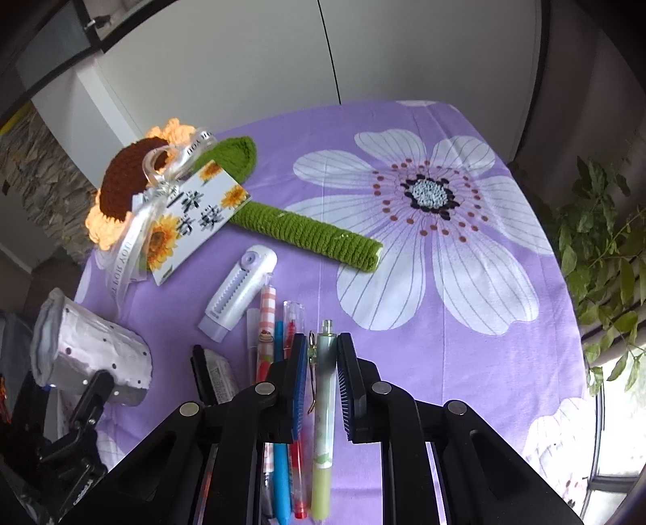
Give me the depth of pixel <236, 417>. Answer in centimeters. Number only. 6.6
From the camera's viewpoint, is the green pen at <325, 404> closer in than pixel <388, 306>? Yep
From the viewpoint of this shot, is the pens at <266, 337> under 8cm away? Nope
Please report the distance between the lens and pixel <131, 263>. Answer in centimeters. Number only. 17.7
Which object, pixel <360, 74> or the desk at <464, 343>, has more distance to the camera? pixel <360, 74>
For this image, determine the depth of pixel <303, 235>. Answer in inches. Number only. 6.8
